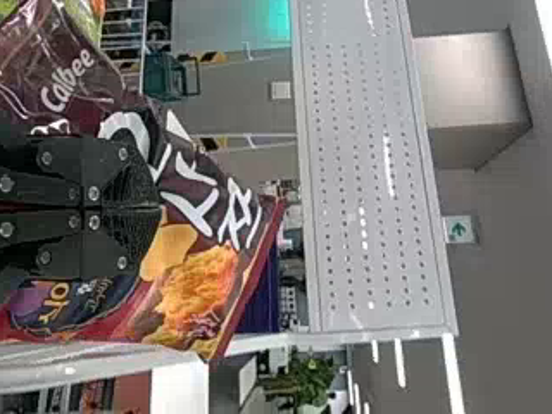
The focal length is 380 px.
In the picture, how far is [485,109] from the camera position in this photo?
2302 mm

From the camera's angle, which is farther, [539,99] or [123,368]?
[539,99]

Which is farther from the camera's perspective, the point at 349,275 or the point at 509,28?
the point at 509,28

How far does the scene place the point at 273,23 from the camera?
2556 mm

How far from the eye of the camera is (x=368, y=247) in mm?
510

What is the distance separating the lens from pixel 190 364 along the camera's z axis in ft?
4.581

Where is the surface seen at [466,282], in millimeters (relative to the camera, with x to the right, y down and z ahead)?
(1615, 638, 3123)

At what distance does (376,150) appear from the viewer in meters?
0.546

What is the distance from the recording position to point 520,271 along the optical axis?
8.153 feet

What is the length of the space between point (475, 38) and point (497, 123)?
62.7cm

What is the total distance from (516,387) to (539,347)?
46.5cm

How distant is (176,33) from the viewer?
2629 mm

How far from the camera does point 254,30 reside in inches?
101.17

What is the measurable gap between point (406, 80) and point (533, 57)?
224.0 cm

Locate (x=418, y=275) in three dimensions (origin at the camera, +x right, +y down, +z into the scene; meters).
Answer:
(0.189, 0.091, 0.493)

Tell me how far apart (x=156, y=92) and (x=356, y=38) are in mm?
1610

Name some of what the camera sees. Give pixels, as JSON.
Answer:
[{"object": "potted plant", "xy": [302, 380]}]

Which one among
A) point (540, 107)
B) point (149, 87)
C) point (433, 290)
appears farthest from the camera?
point (540, 107)
